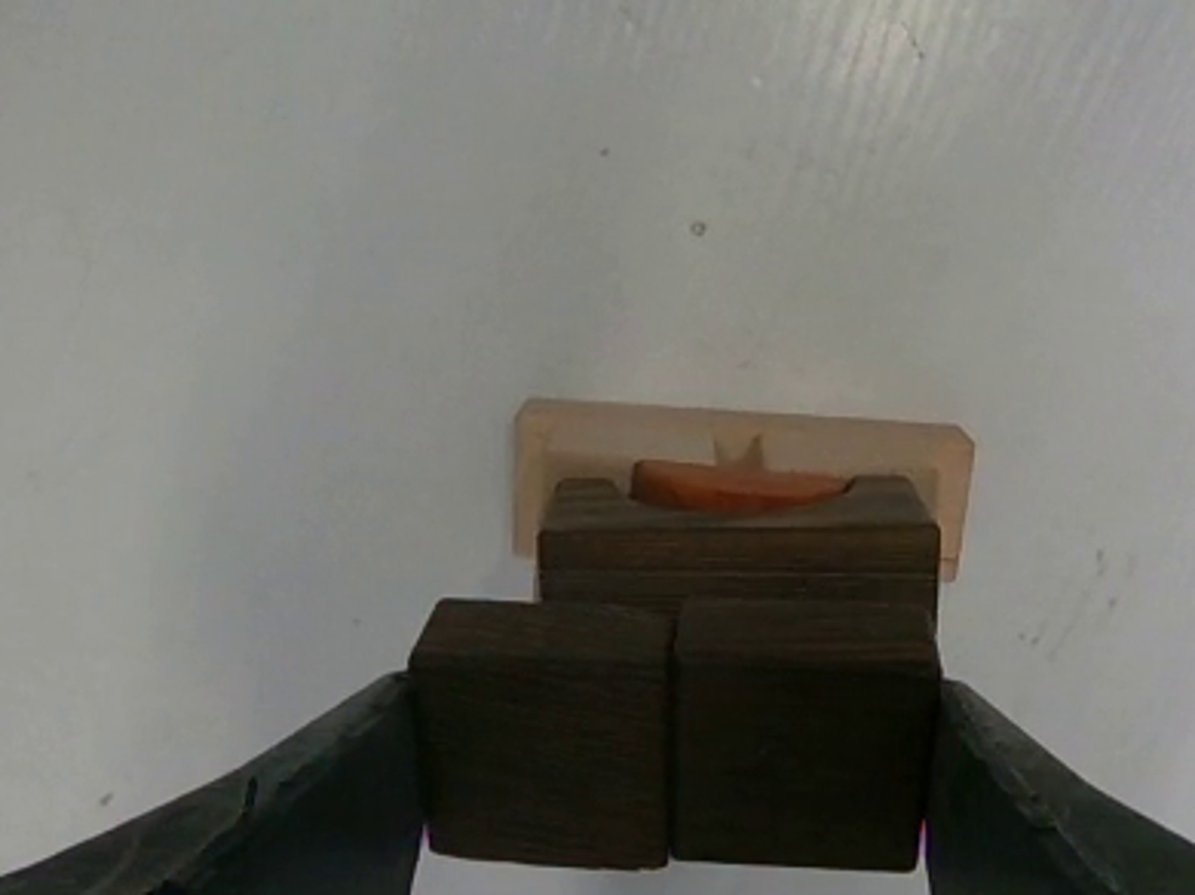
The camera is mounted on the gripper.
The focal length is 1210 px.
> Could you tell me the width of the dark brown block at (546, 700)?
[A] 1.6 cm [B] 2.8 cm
[B] 2.8 cm
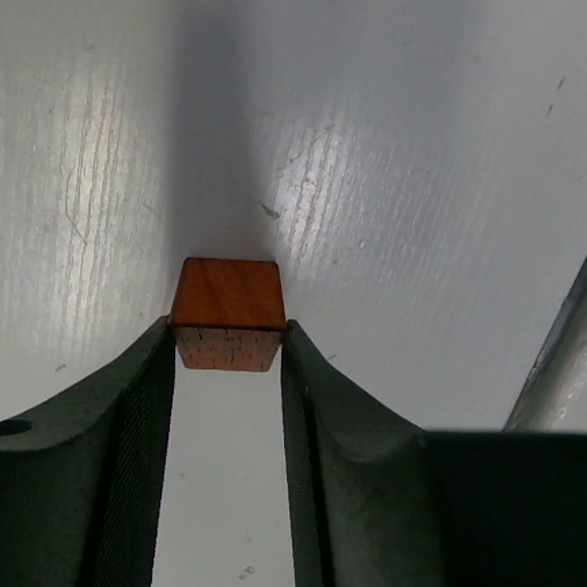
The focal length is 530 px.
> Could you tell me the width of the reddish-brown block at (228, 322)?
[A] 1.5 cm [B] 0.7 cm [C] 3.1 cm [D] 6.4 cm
[C] 3.1 cm
